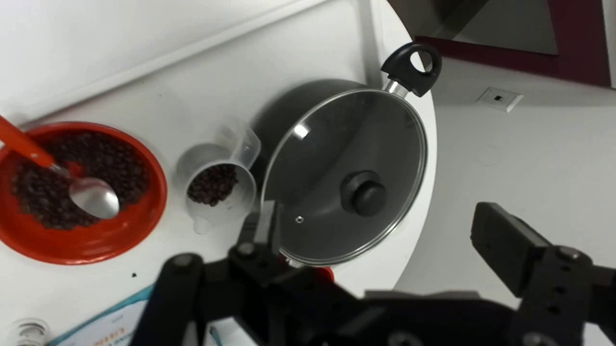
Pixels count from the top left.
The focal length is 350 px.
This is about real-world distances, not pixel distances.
* **est. distance the point at x=592, y=162 to the point at x=490, y=262:** 89 centimetres
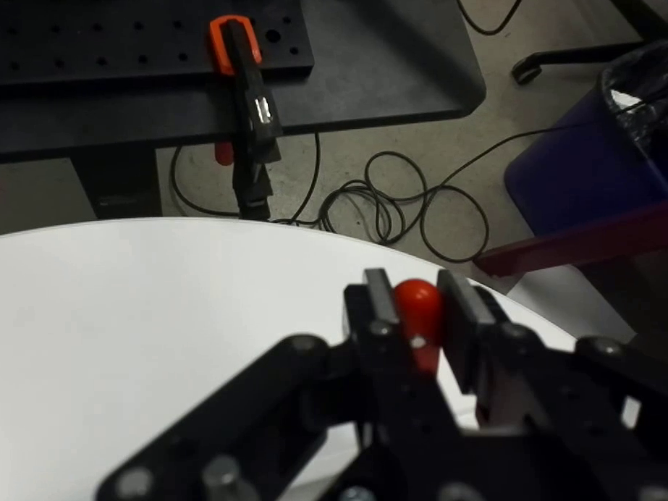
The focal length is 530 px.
* **est. distance the point at x=318, y=482 to the point at x=530, y=420:** 23 centimetres
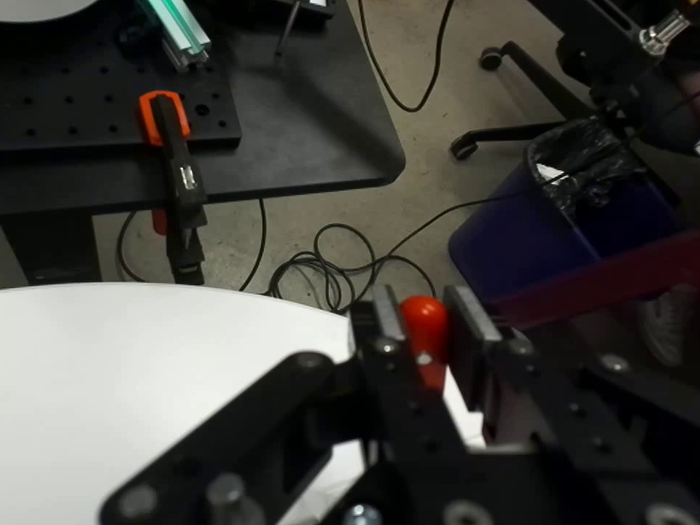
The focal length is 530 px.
* **est. distance the point at x=417, y=52 to the point at x=109, y=26:** 140 centimetres
